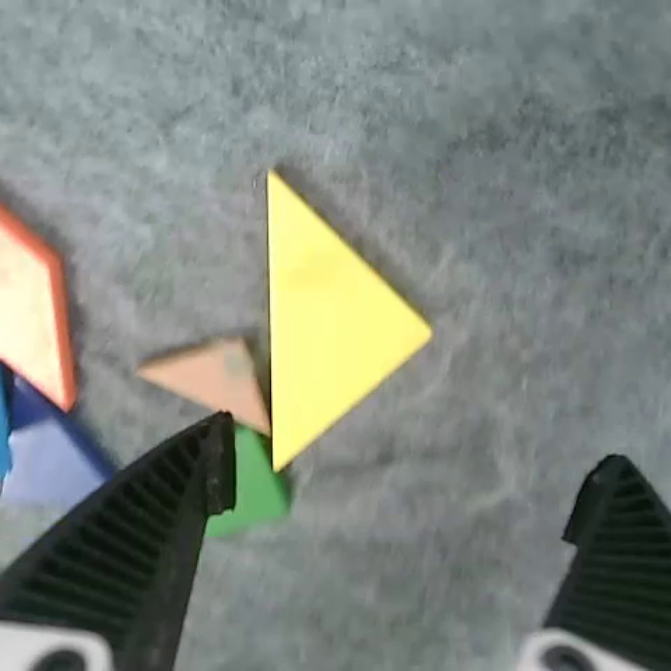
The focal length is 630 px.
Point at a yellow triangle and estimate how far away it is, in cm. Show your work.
Location: (344, 329)
Edges: (270, 321), (420, 318)
Size in pixels = √((420 − 270)² + (321 − 318)²) = 150 px
Actual size ≈ 4.7 cm
Distance from the camera = focal length × actual size / size in pixels = 630 × 4.7 / 150 = 19.7 cm
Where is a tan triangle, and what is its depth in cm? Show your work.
Location: (214, 376)
Edges: (202, 404), (233, 338)
Size in pixels = √((233 − 202)² + (404 − 338)²) = 73 px
Actual size ≈ 2.4 cm
Distance from the camera = focal length × actual size / size in pixels = 630 × 2.4 / 73 = 20.7 cm
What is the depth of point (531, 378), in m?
0.207
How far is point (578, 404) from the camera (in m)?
0.210
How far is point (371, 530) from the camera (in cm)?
22.8
